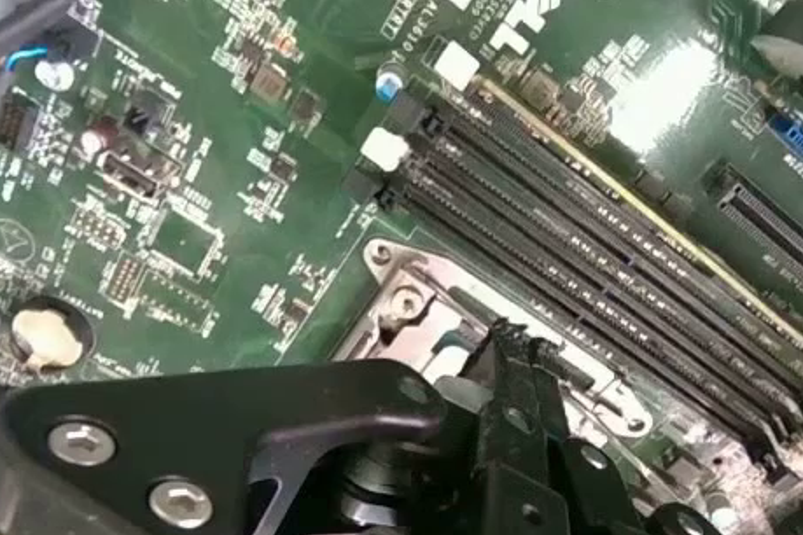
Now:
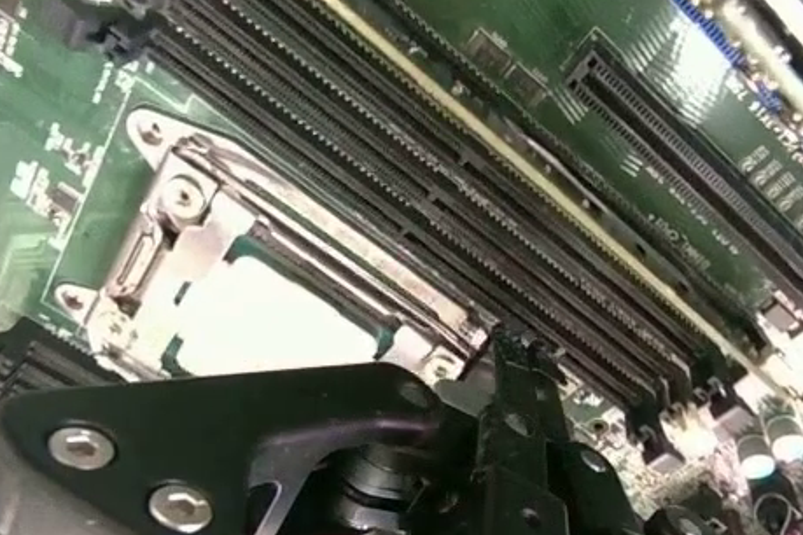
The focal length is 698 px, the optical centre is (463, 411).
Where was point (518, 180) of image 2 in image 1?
[670, 273]
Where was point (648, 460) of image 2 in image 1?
[771, 483]
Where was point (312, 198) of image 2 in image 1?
[506, 298]
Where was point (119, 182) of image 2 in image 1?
[346, 295]
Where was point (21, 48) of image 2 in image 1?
[286, 201]
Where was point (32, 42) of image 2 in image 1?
[295, 197]
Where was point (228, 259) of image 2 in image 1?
[435, 350]
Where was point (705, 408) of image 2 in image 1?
out of view
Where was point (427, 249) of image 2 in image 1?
[597, 330]
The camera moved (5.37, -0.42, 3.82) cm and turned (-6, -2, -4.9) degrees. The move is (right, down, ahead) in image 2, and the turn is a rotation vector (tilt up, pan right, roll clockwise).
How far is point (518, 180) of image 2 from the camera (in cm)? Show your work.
Match in image 1: (670, 273)
Lens distortion: small
Without the rotation = (670, 273) rotated by (6, 2, 4.9) degrees = (717, 213)
Parallax in x = 717 - 518 = 199 px
Pixels from centre = 717 - 463 = 254 px
Depth = (focal length * move right - pixels from centre * move ahead) / parallax = (698 * 5.37 - 254 * 3.82) / 199 = (3748.26 - 970.28) / 199 = 2777.98 / 199 = 14.0 cm
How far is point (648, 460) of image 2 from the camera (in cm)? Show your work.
Match in image 1: (771, 483)
Lens distortion: small
Without the rotation = (771, 483) rotated by (6, 2, 4.9) degrees = (794, 438)
Parallax in x = 794 - 648 = 146 px
Pixels from centre = 794 - 463 = 331 px
Depth = (focal length * move right - pixels from centre * move ahead) / parallax = (698 * 5.37 - 331 * 3.82) / 146 = (3748.26 - 1264.42) / 146 = 2483.84 / 146 = 17.0 cm
